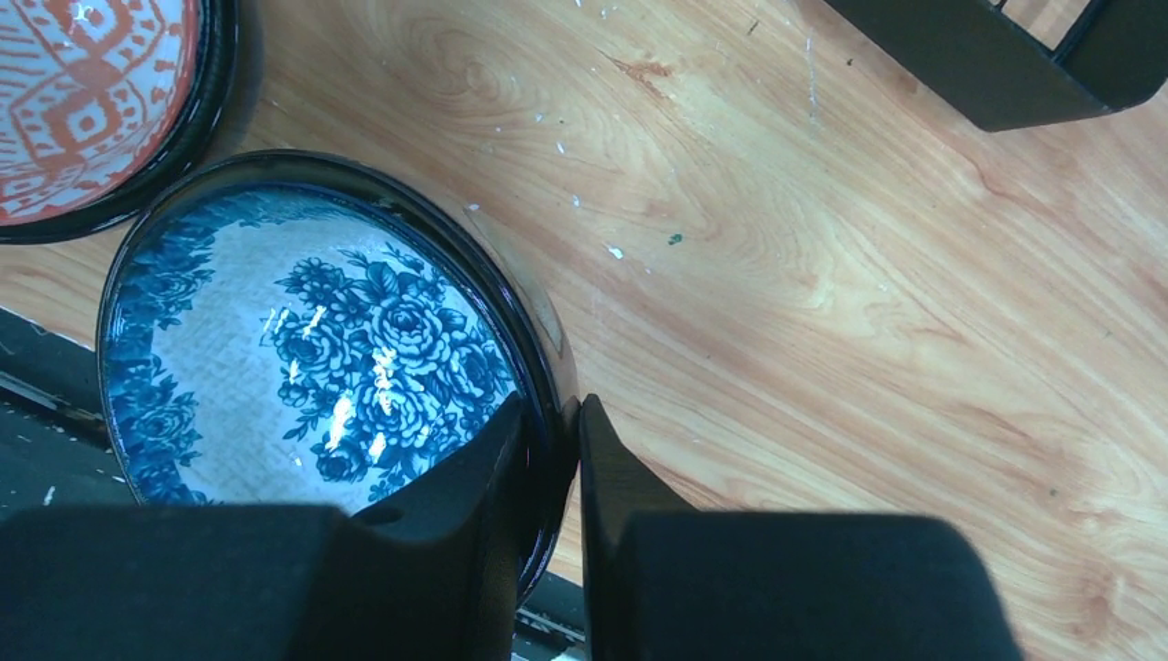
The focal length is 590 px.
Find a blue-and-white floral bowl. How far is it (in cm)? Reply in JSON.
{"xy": [327, 331], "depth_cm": 17.6}
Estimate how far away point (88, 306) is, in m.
0.223
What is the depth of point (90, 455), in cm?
23.4
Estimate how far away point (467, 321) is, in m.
0.163
